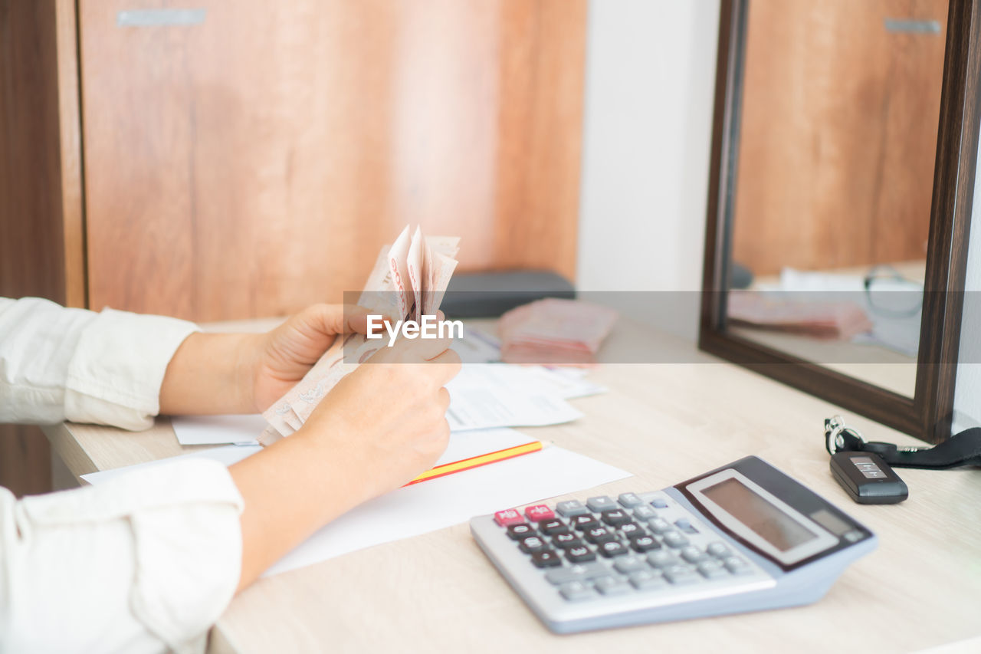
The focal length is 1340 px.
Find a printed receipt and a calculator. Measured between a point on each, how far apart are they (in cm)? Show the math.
Printed receipt: at (503, 401), depth ≈ 79.9 cm
Calculator: at (673, 551), depth ≈ 57.2 cm
Difference in the image plane ≈ 8.8 cm
Depth difference = 79.9 − 57.2 = 22.7 cm
Distance = √(difference in the image plane² + depth difference²) = √(8.8² + 22.7²) = 24.3 cm
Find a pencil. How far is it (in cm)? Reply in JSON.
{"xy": [477, 461], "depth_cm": 69.3}
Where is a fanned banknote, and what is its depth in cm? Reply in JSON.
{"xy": [386, 296], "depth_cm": 72.4}
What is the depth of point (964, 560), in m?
0.603
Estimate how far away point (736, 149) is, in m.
0.912
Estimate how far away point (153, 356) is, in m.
0.748
